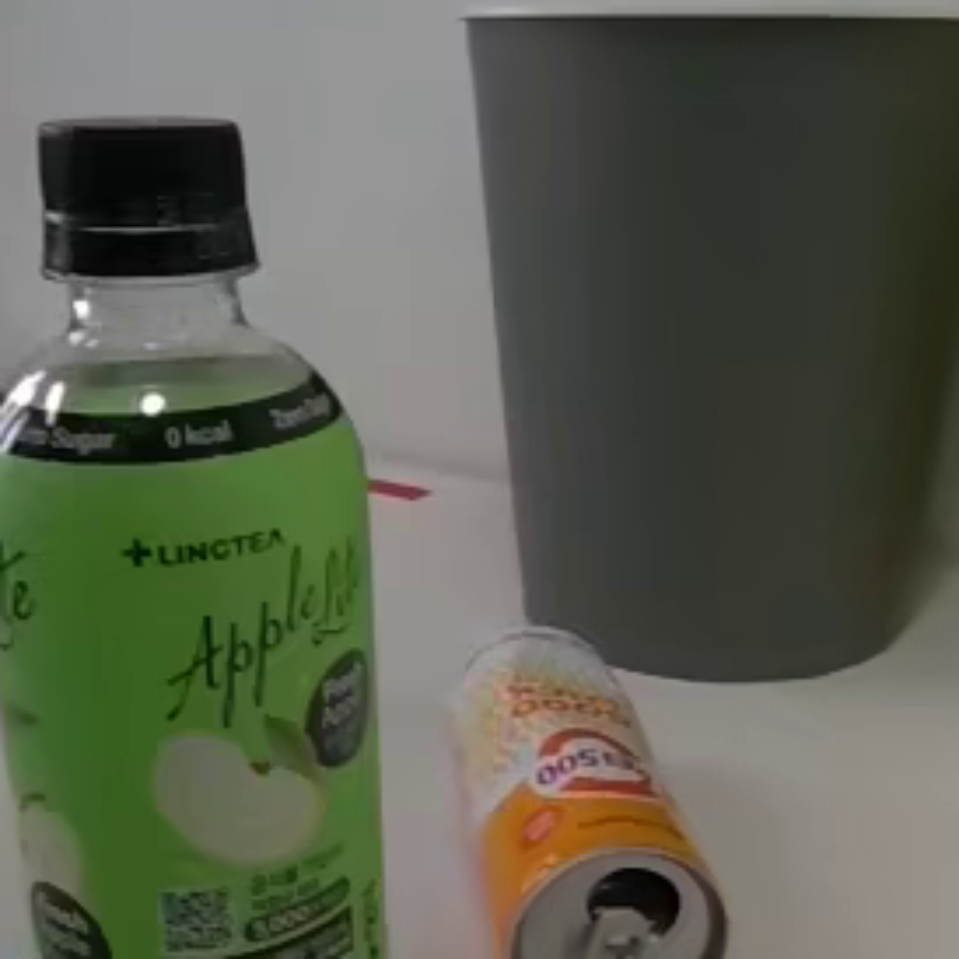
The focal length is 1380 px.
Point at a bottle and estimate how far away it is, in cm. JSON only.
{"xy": [187, 729], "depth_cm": 20.8}
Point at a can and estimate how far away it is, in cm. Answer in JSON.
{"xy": [582, 876], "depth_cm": 30.5}
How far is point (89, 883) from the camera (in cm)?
21.8
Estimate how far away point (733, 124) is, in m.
0.414
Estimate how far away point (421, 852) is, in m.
0.395
